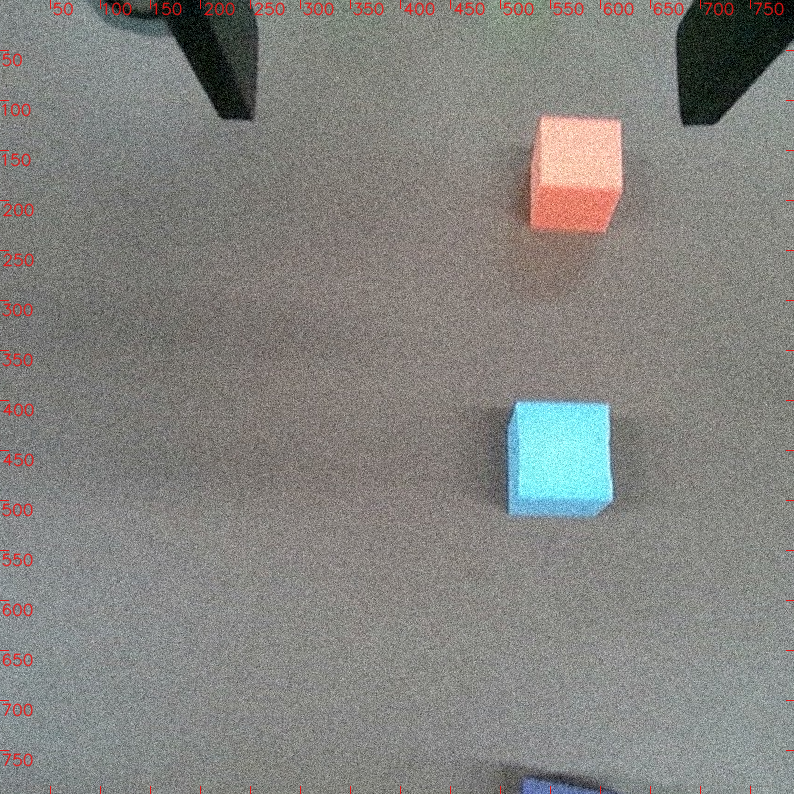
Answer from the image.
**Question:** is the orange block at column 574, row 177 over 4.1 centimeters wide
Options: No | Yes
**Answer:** Yes

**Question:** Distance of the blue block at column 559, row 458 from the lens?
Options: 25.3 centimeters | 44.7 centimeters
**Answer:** 44.7 centimeters

